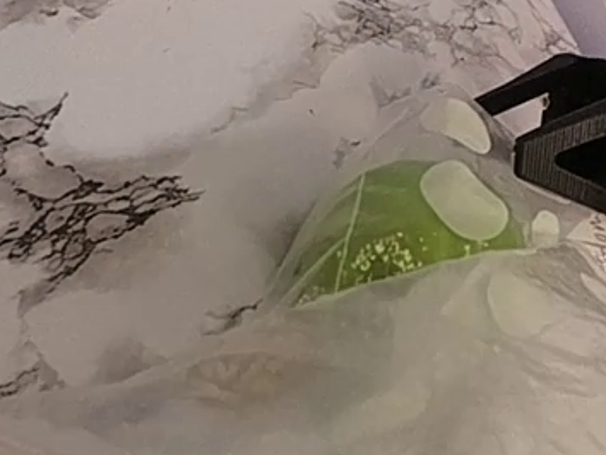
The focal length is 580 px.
distance from camera to the spot at pixel column 493, row 175? ~18.6 cm
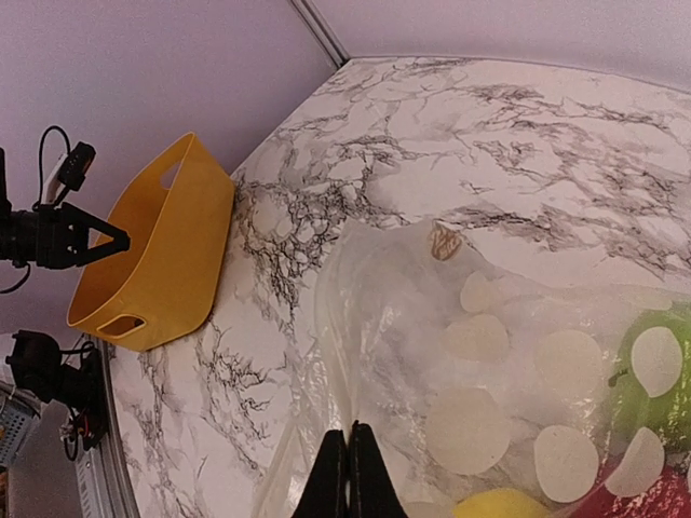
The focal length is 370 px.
distance from camera to the spot at pixel column 493, row 133? ~34.6 cm
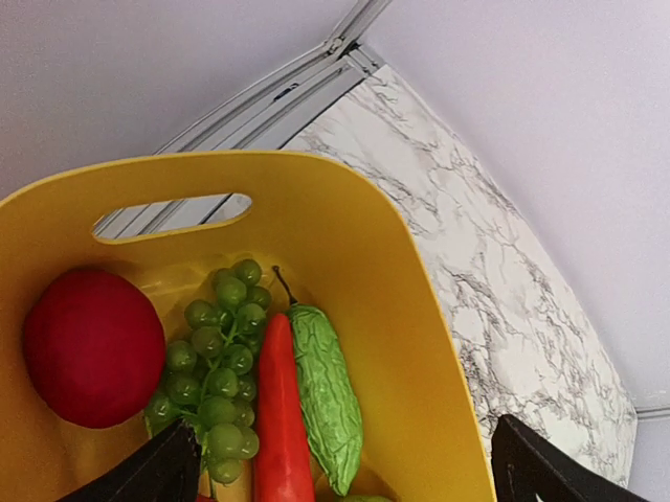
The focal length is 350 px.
distance from camera to the spot at pixel column 303, row 14? ~30.3 cm
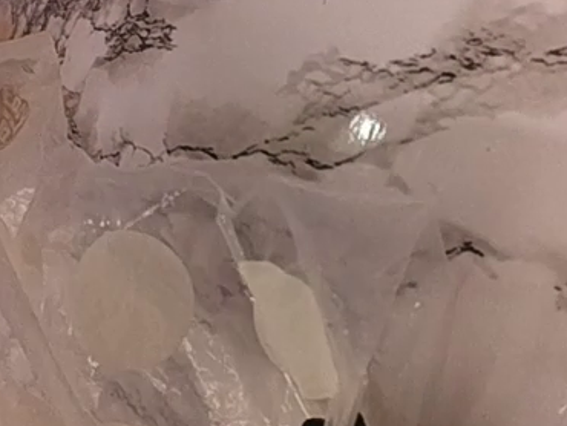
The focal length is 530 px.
distance from camera to the spot at pixel column 385, row 353? ~11.8 cm
